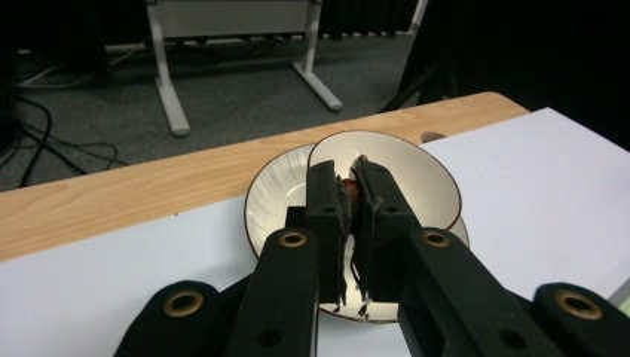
1. How much distance separates the camera from point (113, 52)?
roughly 168.7 cm
2. what is distance of point (458, 342) to the camera
roughly 5.1 cm
3. Say how far point (113, 52) is from point (458, 342).
roughly 208.1 cm
